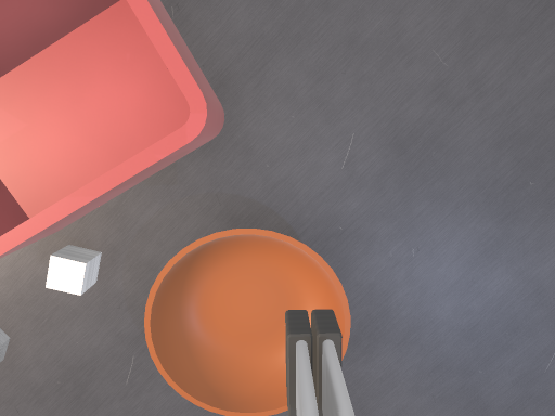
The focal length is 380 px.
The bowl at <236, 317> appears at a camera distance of 21 centimetres.
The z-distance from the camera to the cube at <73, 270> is 19 centimetres.
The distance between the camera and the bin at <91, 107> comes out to 19 centimetres.
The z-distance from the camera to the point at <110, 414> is 23 centimetres.
